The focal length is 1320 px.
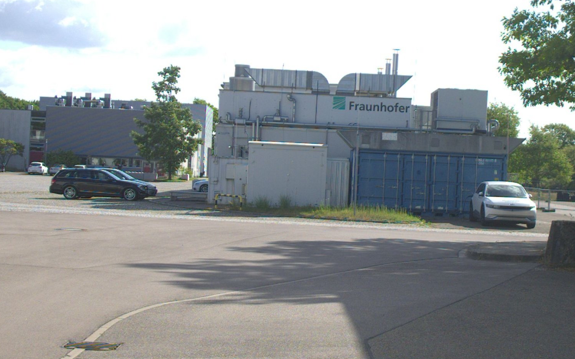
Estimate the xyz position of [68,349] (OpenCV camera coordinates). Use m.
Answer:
(-1.97, 1.52, 11.86)

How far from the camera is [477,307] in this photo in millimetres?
15610

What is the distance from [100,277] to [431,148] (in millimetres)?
35228

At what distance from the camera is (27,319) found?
13556mm

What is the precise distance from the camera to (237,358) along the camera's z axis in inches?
446

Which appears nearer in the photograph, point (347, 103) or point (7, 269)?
point (7, 269)

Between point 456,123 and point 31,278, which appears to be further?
point 456,123

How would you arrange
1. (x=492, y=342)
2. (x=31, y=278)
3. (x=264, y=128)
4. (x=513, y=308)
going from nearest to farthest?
(x=492, y=342), (x=513, y=308), (x=31, y=278), (x=264, y=128)

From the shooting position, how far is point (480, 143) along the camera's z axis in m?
52.3

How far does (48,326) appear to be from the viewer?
13097 millimetres

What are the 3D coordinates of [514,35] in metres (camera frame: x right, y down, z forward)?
(5.93, -3.75, 34.59)

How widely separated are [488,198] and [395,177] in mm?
4608

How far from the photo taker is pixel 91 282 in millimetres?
17529

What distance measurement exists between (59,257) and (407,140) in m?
32.3

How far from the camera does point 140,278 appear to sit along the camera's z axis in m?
18.5

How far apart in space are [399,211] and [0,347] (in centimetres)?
3697

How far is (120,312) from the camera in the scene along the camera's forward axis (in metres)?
14.5

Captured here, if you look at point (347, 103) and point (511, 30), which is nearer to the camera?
point (511, 30)

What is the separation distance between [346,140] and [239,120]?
4.85 metres

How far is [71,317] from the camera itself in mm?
13787

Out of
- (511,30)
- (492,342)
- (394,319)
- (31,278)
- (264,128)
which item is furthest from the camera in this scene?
(264,128)

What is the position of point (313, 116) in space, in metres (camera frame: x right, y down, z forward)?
(1.16, -2.80, 58.78)

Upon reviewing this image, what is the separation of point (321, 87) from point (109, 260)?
146 feet
